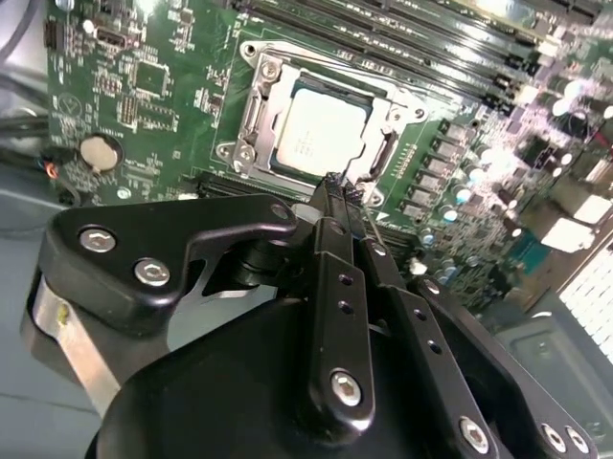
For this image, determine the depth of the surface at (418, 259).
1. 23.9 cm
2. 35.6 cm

1

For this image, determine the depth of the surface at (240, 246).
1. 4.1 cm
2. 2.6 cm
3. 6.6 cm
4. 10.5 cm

4

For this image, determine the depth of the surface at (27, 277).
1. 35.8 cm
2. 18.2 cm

2

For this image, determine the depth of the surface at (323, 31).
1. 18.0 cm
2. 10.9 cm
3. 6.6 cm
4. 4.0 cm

1

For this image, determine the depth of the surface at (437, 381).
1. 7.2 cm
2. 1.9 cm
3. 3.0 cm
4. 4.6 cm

1

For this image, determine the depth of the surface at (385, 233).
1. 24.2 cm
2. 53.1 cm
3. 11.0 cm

1

